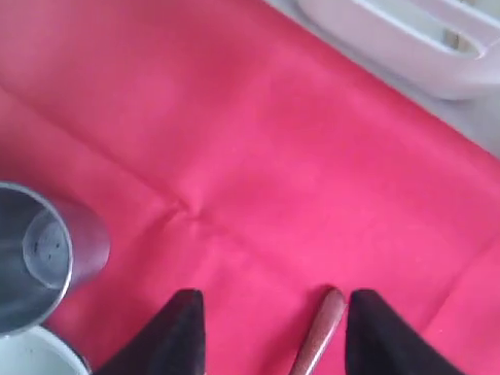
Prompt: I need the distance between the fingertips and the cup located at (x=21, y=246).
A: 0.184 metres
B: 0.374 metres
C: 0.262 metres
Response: C

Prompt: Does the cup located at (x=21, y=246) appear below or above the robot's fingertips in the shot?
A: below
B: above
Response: B

